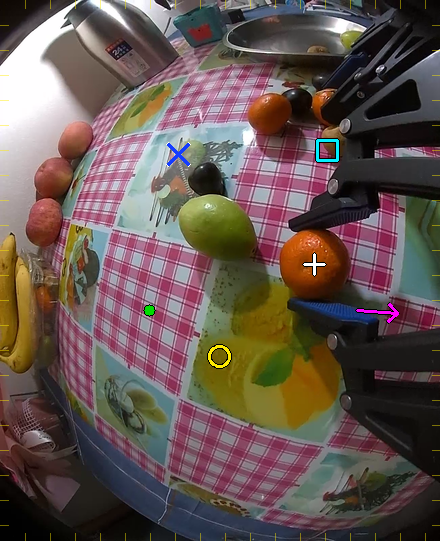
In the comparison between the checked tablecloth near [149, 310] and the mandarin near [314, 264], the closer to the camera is the mandarin.
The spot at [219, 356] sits 5.5 inches from the camera.
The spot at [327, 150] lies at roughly 4.8 inches from the camera.
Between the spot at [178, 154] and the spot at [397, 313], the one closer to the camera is the spot at [397, 313].
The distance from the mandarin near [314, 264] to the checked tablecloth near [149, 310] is 5.4 inches.
